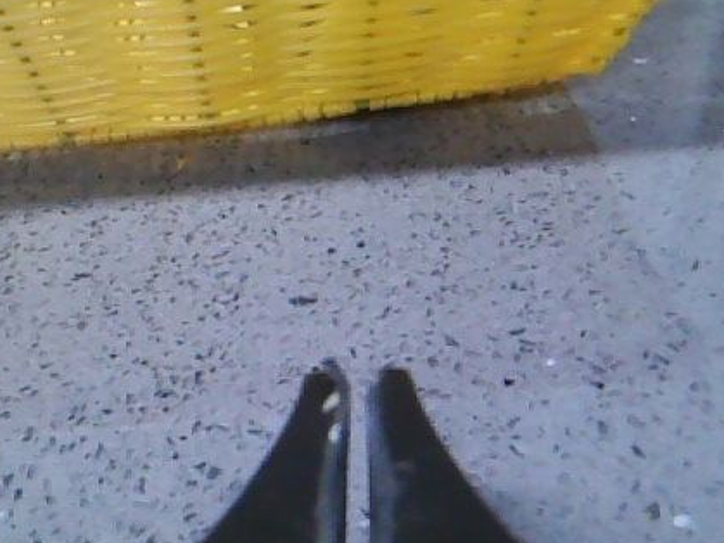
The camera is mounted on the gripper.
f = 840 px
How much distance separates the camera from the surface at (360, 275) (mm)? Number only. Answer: 200
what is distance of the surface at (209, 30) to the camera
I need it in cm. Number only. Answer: 19.4
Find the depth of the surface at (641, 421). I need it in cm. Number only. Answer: 16.7
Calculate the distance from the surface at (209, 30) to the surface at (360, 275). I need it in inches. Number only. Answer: 2.7
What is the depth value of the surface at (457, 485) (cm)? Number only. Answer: 8.6
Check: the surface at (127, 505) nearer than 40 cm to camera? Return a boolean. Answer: true
